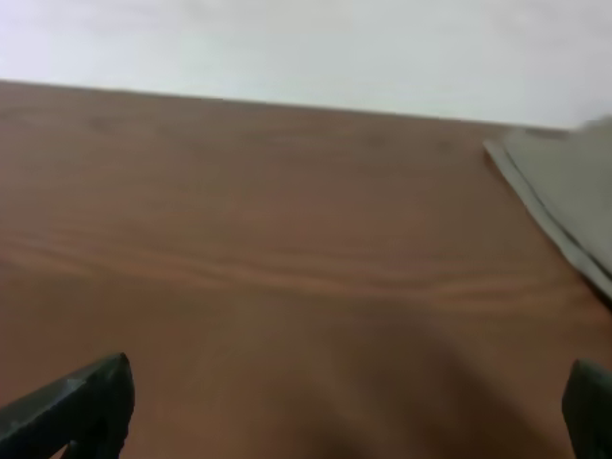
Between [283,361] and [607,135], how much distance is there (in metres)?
0.46

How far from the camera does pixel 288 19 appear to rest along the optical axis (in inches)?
21.31

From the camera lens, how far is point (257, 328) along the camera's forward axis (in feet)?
1.01

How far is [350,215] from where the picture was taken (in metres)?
0.41

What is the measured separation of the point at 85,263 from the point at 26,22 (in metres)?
0.42

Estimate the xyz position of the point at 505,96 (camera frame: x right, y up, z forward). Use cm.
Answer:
(26.4, 17.6, 55.6)

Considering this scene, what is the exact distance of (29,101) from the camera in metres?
0.59

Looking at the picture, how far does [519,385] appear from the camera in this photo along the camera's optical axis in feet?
0.88

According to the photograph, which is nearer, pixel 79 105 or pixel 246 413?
pixel 246 413

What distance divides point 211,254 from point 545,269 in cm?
27.9

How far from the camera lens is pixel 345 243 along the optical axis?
378 millimetres

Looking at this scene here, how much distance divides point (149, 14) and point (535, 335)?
1.846 ft

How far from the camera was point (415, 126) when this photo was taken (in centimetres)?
56.7

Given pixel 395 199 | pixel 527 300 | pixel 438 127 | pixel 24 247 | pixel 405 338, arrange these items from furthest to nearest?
pixel 438 127
pixel 395 199
pixel 24 247
pixel 527 300
pixel 405 338

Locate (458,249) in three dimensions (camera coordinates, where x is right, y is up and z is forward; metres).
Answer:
(0.134, -0.017, 0.373)

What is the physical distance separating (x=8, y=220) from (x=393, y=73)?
446 millimetres

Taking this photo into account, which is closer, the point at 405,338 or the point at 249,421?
the point at 249,421

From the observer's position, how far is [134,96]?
24.27 inches

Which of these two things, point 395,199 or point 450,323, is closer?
point 450,323

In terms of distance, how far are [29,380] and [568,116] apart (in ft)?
2.10

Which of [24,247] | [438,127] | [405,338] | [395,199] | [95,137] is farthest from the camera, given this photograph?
[438,127]

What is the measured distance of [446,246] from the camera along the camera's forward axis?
1.233 ft

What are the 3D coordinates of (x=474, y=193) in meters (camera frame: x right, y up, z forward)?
(0.177, 0.037, 0.443)
